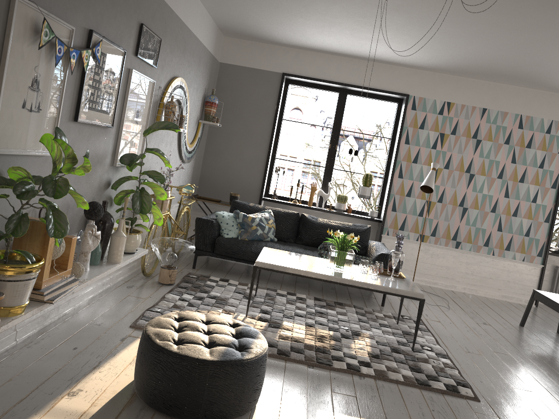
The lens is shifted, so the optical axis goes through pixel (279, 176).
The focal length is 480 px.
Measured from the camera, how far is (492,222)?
6.84m

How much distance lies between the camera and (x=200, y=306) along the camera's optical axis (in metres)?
4.15

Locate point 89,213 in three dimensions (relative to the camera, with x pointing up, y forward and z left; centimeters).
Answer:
(-25, 330, 130)

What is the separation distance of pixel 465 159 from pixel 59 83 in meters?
5.61

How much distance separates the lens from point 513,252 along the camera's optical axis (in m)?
6.83

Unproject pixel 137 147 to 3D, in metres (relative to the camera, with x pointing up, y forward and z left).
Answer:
(0.26, 4.34, 1.28)

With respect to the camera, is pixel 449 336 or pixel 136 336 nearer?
pixel 136 336

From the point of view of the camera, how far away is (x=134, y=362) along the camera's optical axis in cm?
297

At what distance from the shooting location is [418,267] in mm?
6916

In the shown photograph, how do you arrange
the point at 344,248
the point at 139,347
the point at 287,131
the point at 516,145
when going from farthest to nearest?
the point at 287,131, the point at 516,145, the point at 344,248, the point at 139,347

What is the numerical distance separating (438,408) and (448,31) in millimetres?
3601

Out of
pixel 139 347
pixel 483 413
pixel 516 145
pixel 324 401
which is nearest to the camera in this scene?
pixel 139 347

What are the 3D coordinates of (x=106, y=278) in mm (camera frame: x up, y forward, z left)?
(-896, 4241, 1522)

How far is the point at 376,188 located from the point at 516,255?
31.0 meters

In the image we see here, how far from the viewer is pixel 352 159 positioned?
14.1ft

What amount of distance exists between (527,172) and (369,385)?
15.7 feet

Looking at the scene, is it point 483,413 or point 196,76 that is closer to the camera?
point 483,413

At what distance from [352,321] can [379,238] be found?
8.30 ft

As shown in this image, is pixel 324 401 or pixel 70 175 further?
pixel 70 175

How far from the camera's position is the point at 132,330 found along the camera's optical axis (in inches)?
136

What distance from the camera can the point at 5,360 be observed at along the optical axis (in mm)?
2711

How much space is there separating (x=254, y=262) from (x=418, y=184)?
9.35ft

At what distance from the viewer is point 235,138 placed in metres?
7.05
